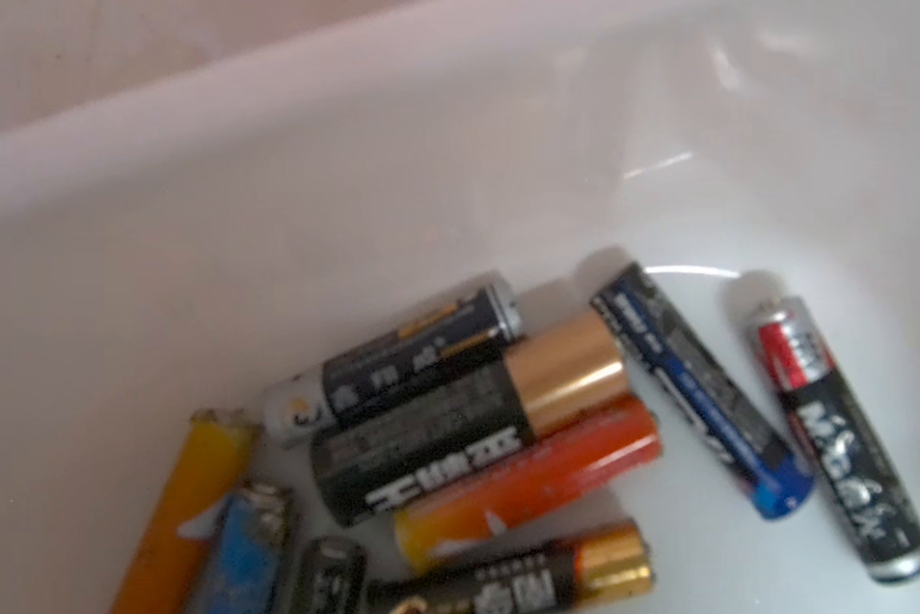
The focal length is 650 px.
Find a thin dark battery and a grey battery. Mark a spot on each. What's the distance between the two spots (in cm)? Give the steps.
Thin dark battery: pixel (593, 567), depth ≈ 9.7 cm
Grey battery: pixel (465, 329), depth ≈ 9.9 cm
Gap in the image plane ≈ 3.8 cm
Depth gap = 9.9 - 9.7 = 0.2 cm
Straight-line distance = √(gap in the image plane² + depth gap²) = √(3.8² + 0.2²) = 3.8 cm
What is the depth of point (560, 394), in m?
0.096
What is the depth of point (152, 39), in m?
0.115
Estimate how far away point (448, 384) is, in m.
0.099
